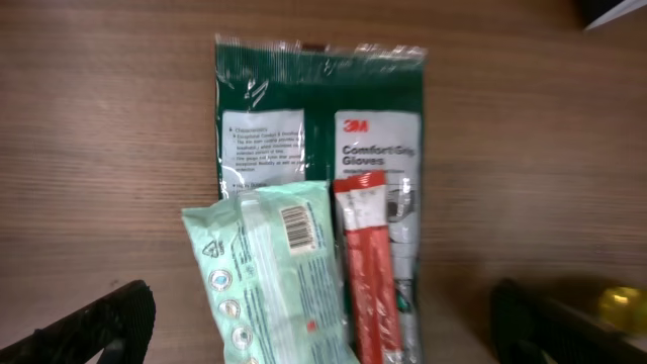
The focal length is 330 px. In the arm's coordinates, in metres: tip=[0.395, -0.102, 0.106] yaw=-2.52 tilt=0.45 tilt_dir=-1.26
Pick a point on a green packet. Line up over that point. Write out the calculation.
Green packet: pixel (261, 234)
Going straight down, the gripper lands at: (298, 236)
Offset right in the picture: about -0.021 m
Offset up in the picture: about 0.002 m
Picture right, in the arm's axes = (cos(yaw), sin(yaw)) = (cos(-2.52), sin(-2.52)) = (-0.813, -0.582)
Picture up, in the arm's axes = (-sin(yaw), cos(yaw)) = (0.582, -0.813)
Move = offset right * picture right + offset up * picture up = -0.021 * (-0.813, -0.582) + 0.002 * (0.582, -0.813) = (0.018, 0.011) m
Goal = tip + move = (0.395, -0.102) + (0.018, 0.011) = (0.413, -0.091) m
Distance to move = sqrt(0.018^2 + 0.011^2) = 0.021 m
Lined up before moving (within 0.02 m)? 0.021 >= 0.02, so no
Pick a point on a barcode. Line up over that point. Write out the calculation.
Barcode: pixel (297, 222)
Going straight down, the gripper lands at: (298, 236)
Offset right in the picture: about -0.001 m
Offset up in the picture: about 0.008 m
Picture right, in the arm's axes = (cos(yaw), sin(yaw)) = (cos(-2.52), sin(-2.52)) = (-0.813, -0.582)
Picture up, in the arm's axes = (-sin(yaw), cos(yaw)) = (0.582, -0.813)
Move = offset right * picture right + offset up * picture up = -0.001 * (-0.813, -0.582) + 0.008 * (0.582, -0.813) = (0.005, -0.006) m
Goal = tip + move = (0.395, -0.102) + (0.005, -0.006) = (0.400, -0.108) m
Distance to move = sqrt(0.005^2 + (-0.006)^2) = 0.008 m
Lined up before moving (within 0.02 m)? 0.008 < 0.02, so yes
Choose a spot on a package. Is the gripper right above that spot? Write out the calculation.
Package: pixel (360, 191)
Going straight down, the gripper lands at: (298, 236)
Offset right in the picture: about 0.039 m
Offset up in the picture: about 0.025 m
Picture right, in the arm's axes = (cos(yaw), sin(yaw)) = (cos(-2.52), sin(-2.52)) = (-0.813, -0.582)
Picture up, in the arm's axes = (-sin(yaw), cos(yaw)) = (0.582, -0.813)
Move = offset right * picture right + offset up * picture up = 0.039 * (-0.813, -0.582) + 0.025 * (0.582, -0.813) = (-0.017, -0.043) m
Goal = tip + move = (0.395, -0.102) + (-0.017, -0.043) = (0.378, -0.145) m
Distance to move = sqrt((-0.017)^2 + (-0.043)^2) = 0.046 m
Lined up (within 0.02 m)? 0.046 >= 0.02, so no
